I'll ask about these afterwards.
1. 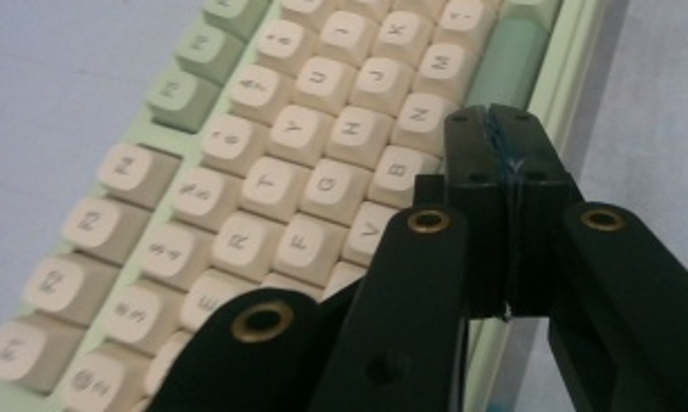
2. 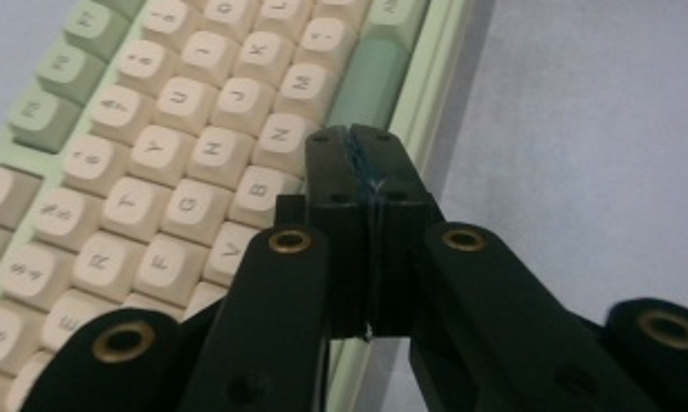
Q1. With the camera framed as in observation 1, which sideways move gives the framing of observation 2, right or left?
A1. right

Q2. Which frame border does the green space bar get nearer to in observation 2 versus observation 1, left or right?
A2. left

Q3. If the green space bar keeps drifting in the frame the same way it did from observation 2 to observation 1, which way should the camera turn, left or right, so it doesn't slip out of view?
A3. right

